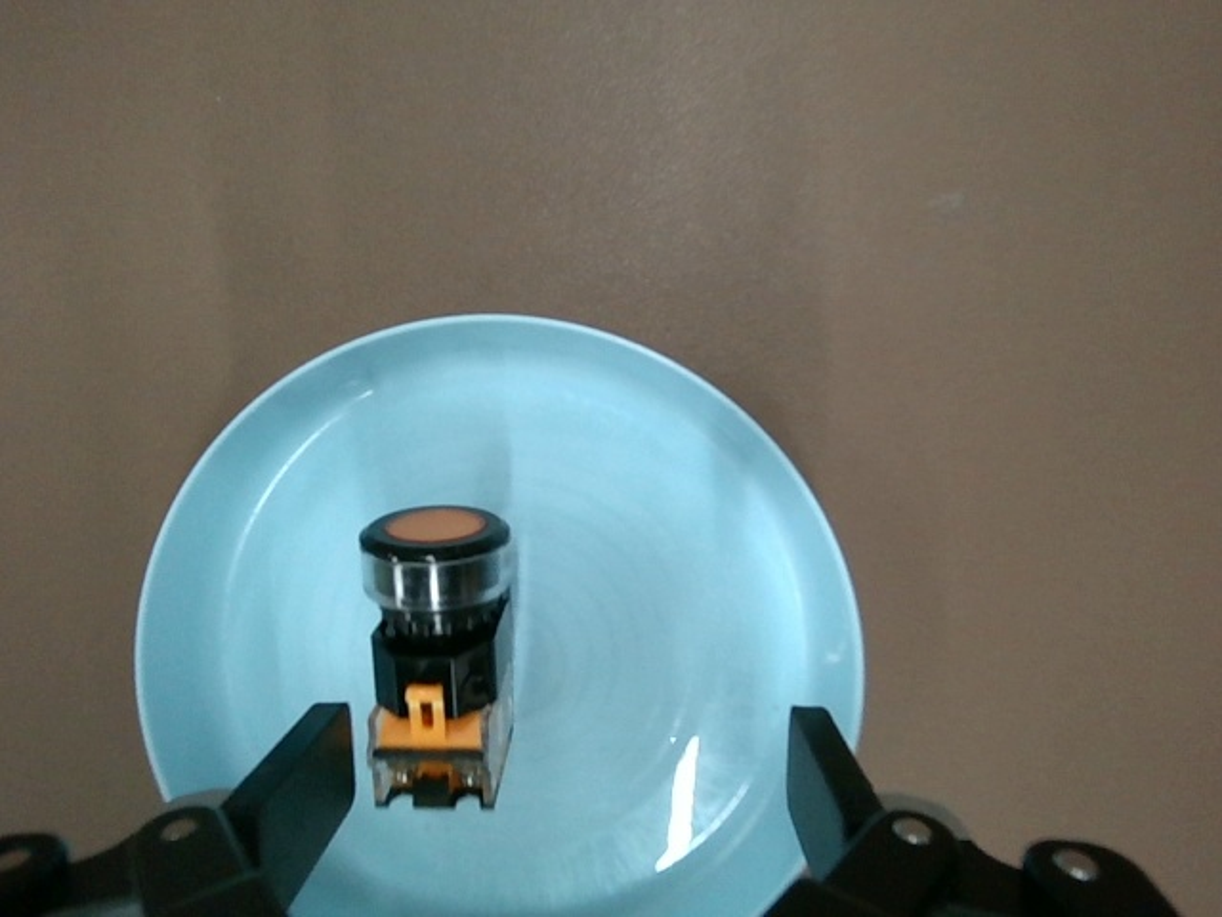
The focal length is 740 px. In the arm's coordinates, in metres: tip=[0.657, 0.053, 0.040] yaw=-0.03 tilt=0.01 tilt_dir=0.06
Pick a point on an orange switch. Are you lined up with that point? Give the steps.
Orange switch: pixel (438, 652)
Where the gripper would land: (577, 678)
Error right in the image ≈ -0.031 m
Error up in the image ≈ 0.020 m
Image right, in the arm's axes = (cos(yaw), sin(yaw)) = (cos(-0.03), sin(-0.03)) = (1.000, -0.030)
Image up, in the arm's axes = (-sin(yaw), cos(yaw)) = (0.030, 1.000)
Move = error right × image right + error up × image up = -0.031 × (1.000, -0.030) + 0.020 × (0.030, 1.000) = (-0.030, 0.021) m
New position = tip + move = (0.657, 0.053) + (-0.030, 0.021) = (0.627, 0.074) m
Distance to move = √((-0.030)² + 0.021²) = 0.037 m
Lined up (within 0.02 m)? 0.037 ≥ 0.02, so no
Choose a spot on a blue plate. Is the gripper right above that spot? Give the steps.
Blue plate: pixel (764, 554)
Where the gripper would land: (577, 678)
Error right in the image ≈ 0.051 m
Error up in the image ≈ 0.035 m
Image right, in the arm's axes = (cos(yaw), sin(yaw)) = (cos(-0.03), sin(-0.03)) = (1.000, -0.030)
Image up, in the arm's axes = (-sin(yaw), cos(yaw)) = (0.030, 1.000)
Move = error right × image right + error up × image up = 0.051 × (1.000, -0.030) + 0.035 × (0.030, 1.000) = (0.052, 0.033) m
New position = tip + move = (0.657, 0.053) + (0.052, 0.033) = (0.709, 0.086) m
Distance to move = √(0.052² + 0.033²) = 0.062 m
Lined up (within 0.02 m)? 0.062 ≥ 0.02, so no
